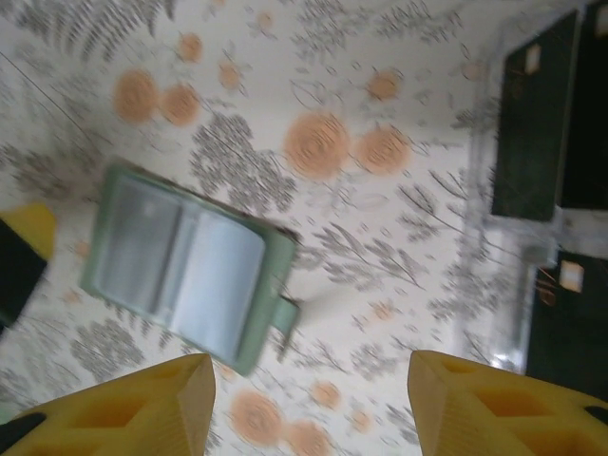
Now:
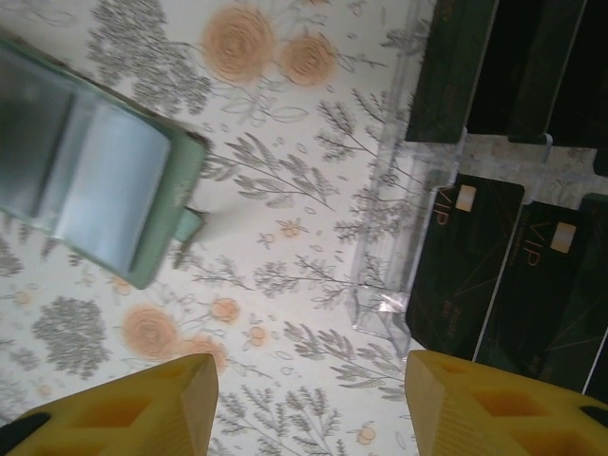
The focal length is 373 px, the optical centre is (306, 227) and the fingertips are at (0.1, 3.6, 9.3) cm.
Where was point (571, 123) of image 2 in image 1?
out of view
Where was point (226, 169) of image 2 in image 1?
[316, 258]
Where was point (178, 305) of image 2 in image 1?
[280, 390]
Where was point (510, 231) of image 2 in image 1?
out of view
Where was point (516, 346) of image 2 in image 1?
out of view
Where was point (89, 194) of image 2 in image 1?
[197, 291]
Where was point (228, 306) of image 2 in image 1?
[329, 390]
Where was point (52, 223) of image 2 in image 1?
[168, 318]
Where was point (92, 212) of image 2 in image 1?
[200, 306]
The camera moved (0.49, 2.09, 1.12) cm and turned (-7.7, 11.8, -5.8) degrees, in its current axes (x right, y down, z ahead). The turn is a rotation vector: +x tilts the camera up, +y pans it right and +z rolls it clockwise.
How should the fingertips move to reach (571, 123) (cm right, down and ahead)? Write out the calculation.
Match in image 1: out of view, so can't triangulate
Depth by eye ≈ 13.2 cm
Right of the camera = (x − centre x) × depth / focal length = (571 − 306) × 13.2 / 373 = 9.4 cm
Down from the camera = (y − centre y) × depth / focal length = (123 − 227) × 13.2 / 373 = -3.7 cm
Offset = (right, down, depth) − fingertips = (9.4, -3.7, 13.2) − (0.1, 3.6, 9.3) = (9.3, -7.3, 3.9) cm
Between the fingers? no
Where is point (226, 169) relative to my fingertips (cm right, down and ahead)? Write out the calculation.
Match in image 1: (316, 258)
Lens distortion: small
Corrected for the turn = (316, 258) rotated by (7.7, -11.8, 5.8) degrees = (238, 205)
Shift in y = 205 − 169 = 36 px
Pixels from centre = 205 − 227 = -22 px
Depth = (focal length × move down − pixels from centre × move ahead) / shift = (373 × 2.09 − (-22) × 1.12) / 36 = (779.57 − (-24.64)) / 36 = 804.21 / 36 = 22.3 cm
Right of the camera = (x − centre x) × depth / focal length = (226 − 306) × 22.3 / 373 = -4.8 cm
Down from the camera = (y − centre y) × depth / focal length = (169 − 227) × 22.3 / 373 = -3.5 cm
Offset = (right, down, depth) − fingertips = (-4.8, -3.5, 22.3) − (0.1, 3.6, 9.3) = (-4.9, -7.1, 13.0) cm
Between the fingers? no
